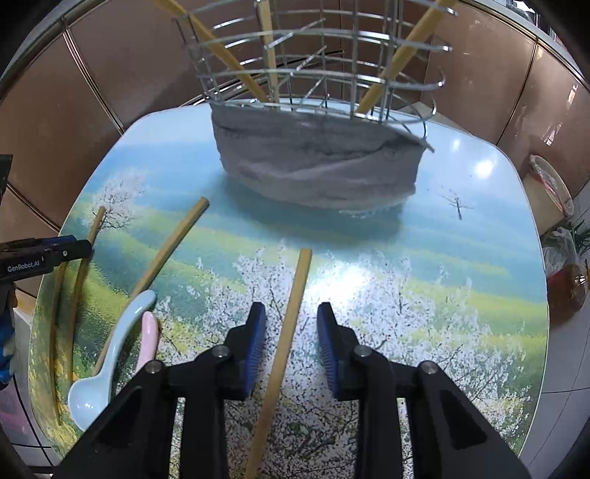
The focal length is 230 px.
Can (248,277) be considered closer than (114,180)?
Yes

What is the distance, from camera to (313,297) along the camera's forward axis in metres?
0.136

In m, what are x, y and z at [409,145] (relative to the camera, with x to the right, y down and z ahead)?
(0.058, -0.051, 0.094)

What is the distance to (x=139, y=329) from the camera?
0.135m

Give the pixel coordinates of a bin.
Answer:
(548, 187)

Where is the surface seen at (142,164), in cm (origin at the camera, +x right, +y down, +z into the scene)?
(-18.4, -10.4, 22.1)

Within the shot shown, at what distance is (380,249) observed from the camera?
0.472 ft

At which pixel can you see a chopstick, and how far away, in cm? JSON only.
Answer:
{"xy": [291, 312], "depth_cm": 13.2}

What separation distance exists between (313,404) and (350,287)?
7.6 centimetres

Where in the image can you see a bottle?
[570, 283]

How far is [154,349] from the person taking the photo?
0.126 metres

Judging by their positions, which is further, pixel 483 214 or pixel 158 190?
pixel 158 190

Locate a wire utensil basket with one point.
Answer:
[316,121]

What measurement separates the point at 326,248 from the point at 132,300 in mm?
154

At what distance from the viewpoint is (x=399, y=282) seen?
5.23 inches

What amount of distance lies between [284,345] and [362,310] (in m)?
0.051

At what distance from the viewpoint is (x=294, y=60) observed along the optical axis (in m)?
0.393

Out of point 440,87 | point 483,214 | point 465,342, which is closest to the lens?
point 465,342

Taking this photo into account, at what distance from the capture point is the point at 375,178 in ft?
0.358

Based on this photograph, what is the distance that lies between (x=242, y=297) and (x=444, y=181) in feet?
0.638

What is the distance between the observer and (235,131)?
11.5 centimetres

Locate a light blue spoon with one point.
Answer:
(107,357)

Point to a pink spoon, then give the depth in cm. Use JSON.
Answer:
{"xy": [148, 339], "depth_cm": 12.6}
